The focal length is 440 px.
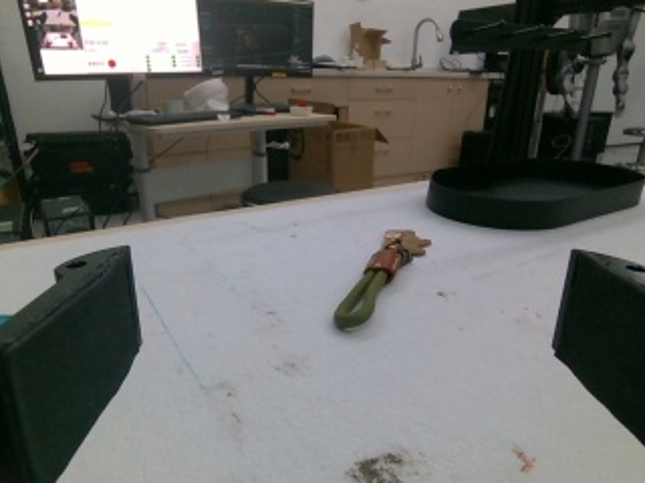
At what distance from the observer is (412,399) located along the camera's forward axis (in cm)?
19.8

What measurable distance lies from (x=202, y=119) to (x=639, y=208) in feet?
4.415

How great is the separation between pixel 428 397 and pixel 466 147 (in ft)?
11.159

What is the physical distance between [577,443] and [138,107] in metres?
1.993

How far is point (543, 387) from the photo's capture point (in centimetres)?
20.9

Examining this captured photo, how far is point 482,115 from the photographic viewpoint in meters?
3.457

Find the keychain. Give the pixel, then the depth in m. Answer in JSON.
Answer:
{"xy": [377, 278], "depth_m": 0.291}

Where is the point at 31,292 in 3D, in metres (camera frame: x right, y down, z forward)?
(-0.197, 0.035, 0.285)

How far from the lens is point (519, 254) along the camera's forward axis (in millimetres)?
369

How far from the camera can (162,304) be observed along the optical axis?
27.4 centimetres

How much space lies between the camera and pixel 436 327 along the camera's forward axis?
0.258m

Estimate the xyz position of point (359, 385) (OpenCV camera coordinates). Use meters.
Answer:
(0.017, 0.068, 0.206)

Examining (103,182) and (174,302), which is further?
(103,182)

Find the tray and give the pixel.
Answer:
(533,192)

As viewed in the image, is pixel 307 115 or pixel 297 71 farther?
pixel 297 71

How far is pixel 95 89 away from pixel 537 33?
2.694 meters

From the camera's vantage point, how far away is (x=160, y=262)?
1.112 ft

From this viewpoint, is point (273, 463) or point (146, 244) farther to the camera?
point (146, 244)

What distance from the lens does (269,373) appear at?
21.2 cm
